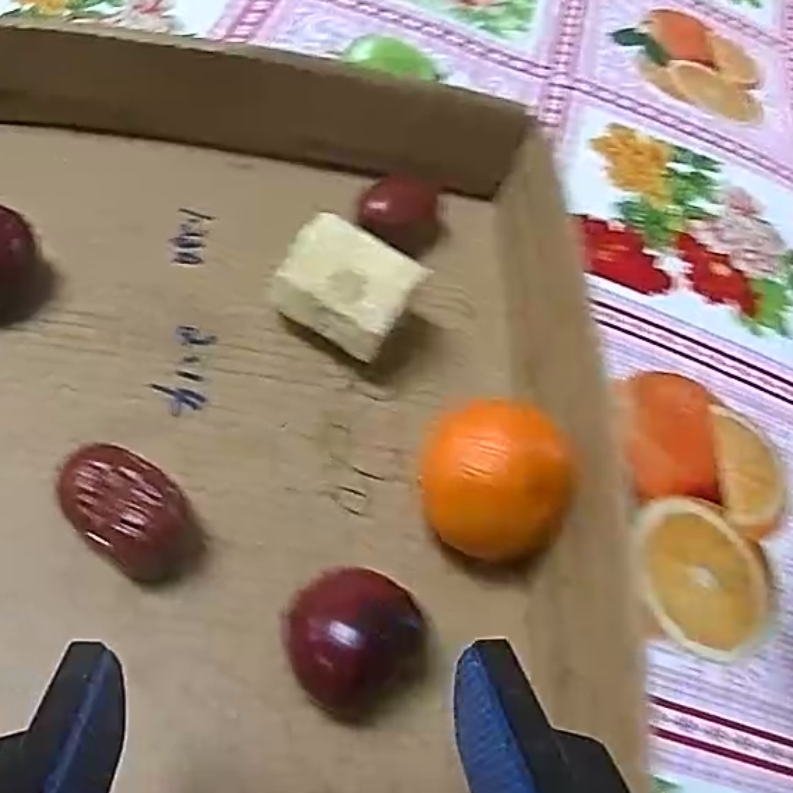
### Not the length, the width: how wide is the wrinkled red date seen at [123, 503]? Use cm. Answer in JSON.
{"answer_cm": 2.2}

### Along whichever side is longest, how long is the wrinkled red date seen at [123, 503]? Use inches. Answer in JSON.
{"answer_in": 1.3}

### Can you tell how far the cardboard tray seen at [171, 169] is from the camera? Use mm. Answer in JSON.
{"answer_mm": 259}

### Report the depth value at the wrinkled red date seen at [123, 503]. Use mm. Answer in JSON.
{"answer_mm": 177}

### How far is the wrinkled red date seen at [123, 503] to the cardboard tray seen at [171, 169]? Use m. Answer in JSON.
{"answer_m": 0.127}

